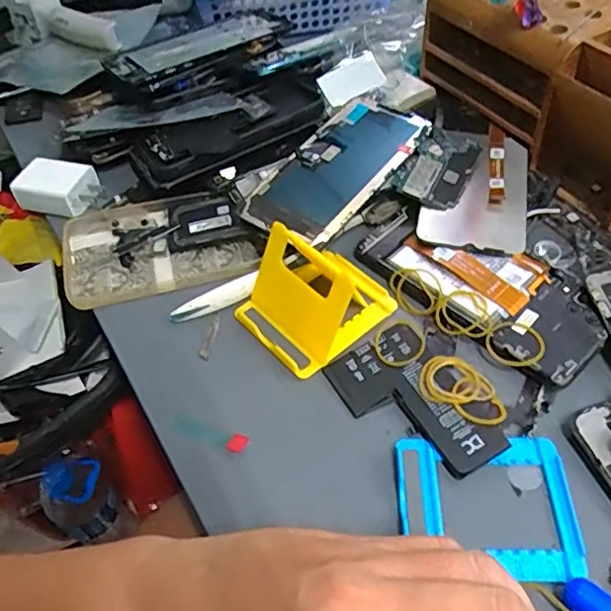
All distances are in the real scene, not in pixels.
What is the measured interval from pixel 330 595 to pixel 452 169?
29.6 centimetres

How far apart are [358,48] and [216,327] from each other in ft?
0.89

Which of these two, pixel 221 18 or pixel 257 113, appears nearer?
pixel 257 113

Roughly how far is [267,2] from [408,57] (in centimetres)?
16.8

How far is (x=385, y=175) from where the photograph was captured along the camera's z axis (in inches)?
16.16

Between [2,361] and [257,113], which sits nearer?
[257,113]

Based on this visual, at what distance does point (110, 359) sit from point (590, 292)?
62.4 centimetres

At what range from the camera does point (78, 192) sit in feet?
1.45

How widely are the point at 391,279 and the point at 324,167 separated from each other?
102 mm

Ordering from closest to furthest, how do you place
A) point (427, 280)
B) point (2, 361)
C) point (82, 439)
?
point (427, 280)
point (2, 361)
point (82, 439)

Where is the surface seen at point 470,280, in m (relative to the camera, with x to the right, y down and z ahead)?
(0.104, -0.016, 0.370)

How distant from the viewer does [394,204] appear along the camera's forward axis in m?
0.41

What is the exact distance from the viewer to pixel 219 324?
14.80 inches

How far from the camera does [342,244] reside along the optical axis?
0.42 metres

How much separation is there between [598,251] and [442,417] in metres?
0.16

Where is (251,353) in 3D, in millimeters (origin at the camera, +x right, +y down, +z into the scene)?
(-33, 29, 360)

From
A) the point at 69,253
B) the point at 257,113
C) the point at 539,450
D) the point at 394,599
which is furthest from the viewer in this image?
the point at 257,113

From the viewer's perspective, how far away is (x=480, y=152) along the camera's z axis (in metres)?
0.42

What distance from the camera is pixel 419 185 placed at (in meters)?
0.41

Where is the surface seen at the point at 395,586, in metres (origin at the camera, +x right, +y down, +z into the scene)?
(0.033, 0.101, 0.211)

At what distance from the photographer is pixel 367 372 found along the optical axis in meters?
0.34

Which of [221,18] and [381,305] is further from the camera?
[221,18]

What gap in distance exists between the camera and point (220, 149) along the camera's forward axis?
43.8 cm
